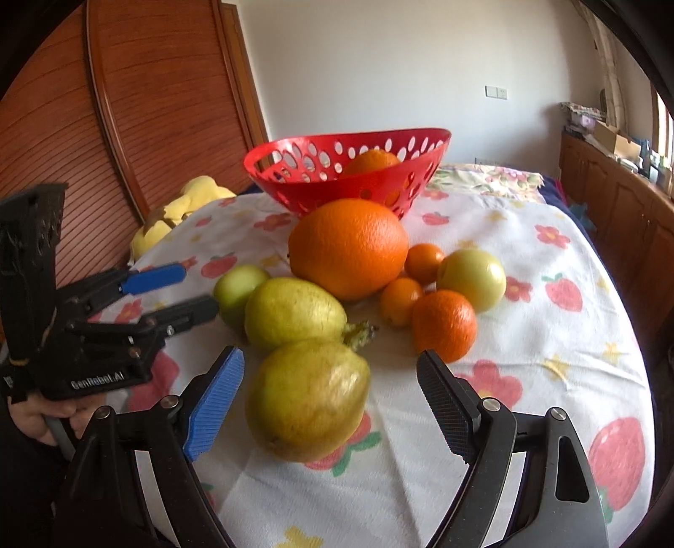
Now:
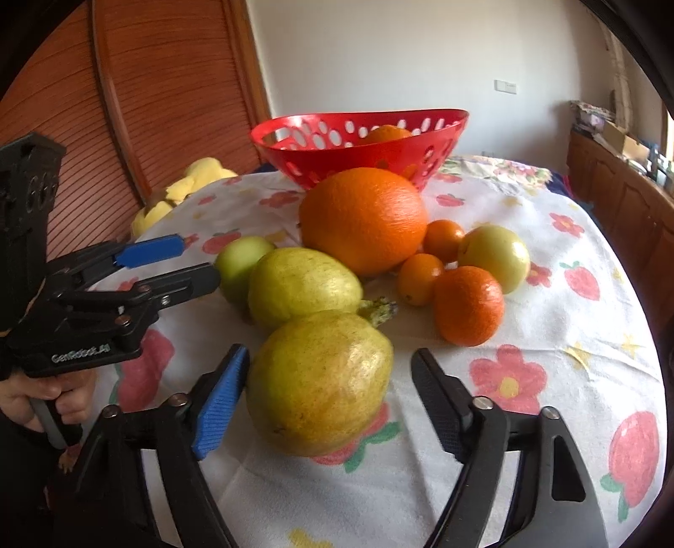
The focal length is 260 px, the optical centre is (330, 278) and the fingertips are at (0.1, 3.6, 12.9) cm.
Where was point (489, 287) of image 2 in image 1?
[461, 311]
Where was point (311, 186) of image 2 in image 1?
[301, 213]
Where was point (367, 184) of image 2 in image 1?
[348, 219]
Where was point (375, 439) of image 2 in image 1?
[359, 446]
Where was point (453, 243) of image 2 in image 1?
[432, 266]
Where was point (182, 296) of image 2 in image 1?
[185, 325]
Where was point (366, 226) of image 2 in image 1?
[348, 258]
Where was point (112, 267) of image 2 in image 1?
[118, 293]
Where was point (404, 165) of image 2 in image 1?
[387, 192]
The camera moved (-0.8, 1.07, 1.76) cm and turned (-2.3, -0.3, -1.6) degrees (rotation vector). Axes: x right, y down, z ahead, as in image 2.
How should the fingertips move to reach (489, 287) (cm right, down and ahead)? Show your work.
Match in image 1: (461, 311)
Lens distortion: too large to triangulate
Estimated depth ≈ 11.8 cm
Right of the camera ≈ 8.4 cm
Down from the camera ≈ 0.5 cm
Offset = (right, down, depth) − fingertips = (8.4, 0.5, 11.8) − (0.1, 3.6, 12.9) = (8.3, -3.1, -1.1) cm
Is that point where the fingertips would close? no
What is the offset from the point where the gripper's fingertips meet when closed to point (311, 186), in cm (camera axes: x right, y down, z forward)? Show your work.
Match in image 1: (301, 213)
Lens distortion: too large to triangulate
Estimated depth ≈ 23.7 cm
Right of the camera ≈ -1.8 cm
Down from the camera ≈ -8.7 cm
Offset = (right, down, depth) − fingertips = (-1.8, -8.7, 23.7) − (0.1, 3.6, 12.9) = (-1.9, -12.3, 10.8) cm
Is that point where the fingertips would close? no
